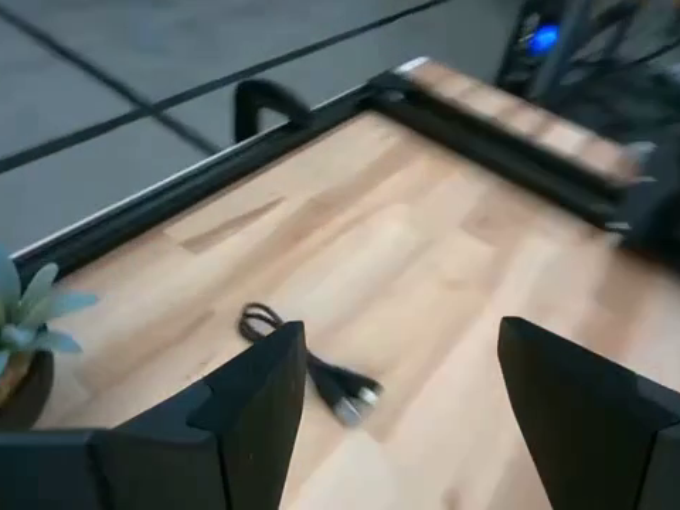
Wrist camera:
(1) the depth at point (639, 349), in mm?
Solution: 352mm
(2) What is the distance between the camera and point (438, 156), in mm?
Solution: 504mm
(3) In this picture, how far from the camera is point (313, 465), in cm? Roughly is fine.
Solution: 27cm
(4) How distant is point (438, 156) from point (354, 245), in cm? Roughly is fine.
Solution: 18cm
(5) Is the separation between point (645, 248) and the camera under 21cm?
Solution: Nope
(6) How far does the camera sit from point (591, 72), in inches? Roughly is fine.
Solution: 93in
